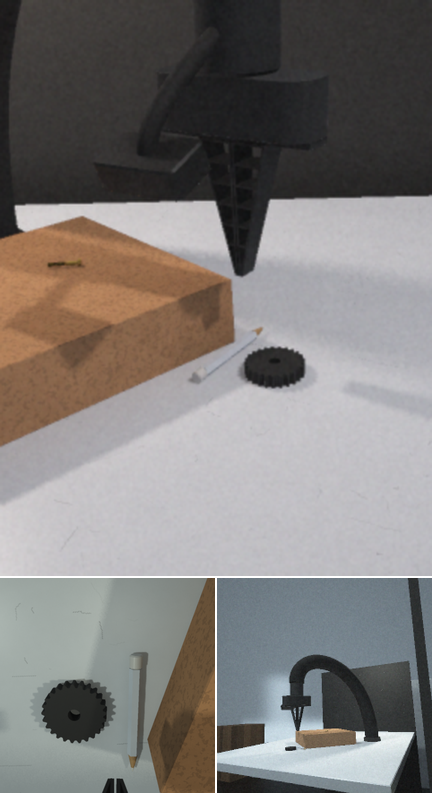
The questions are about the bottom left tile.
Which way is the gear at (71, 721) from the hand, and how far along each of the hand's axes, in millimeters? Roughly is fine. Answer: left by 35 mm / up by 2 mm / forward by 69 mm
